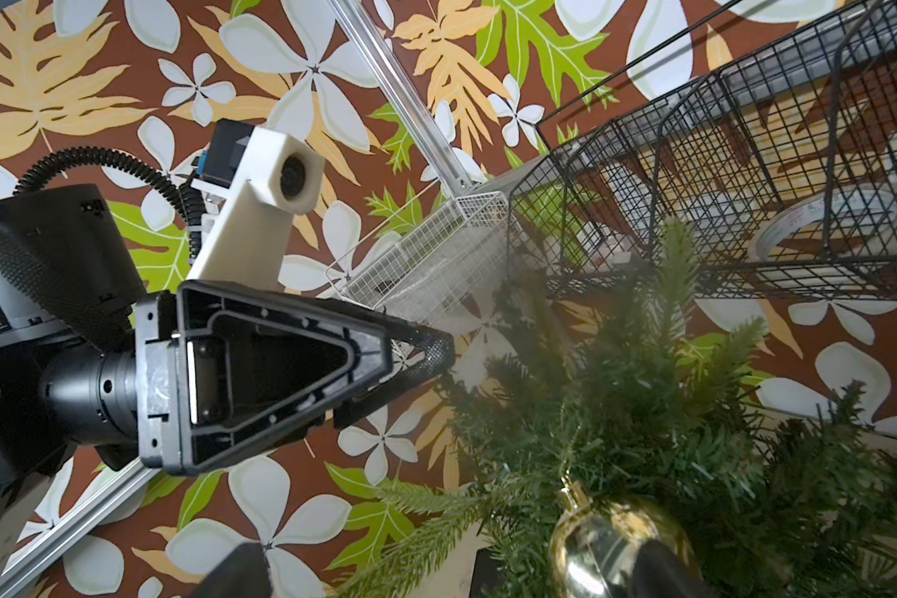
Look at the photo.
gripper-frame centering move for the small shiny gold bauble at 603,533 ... 0.06 m to the right and 0.06 m down
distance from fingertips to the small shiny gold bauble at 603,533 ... 0.10 m
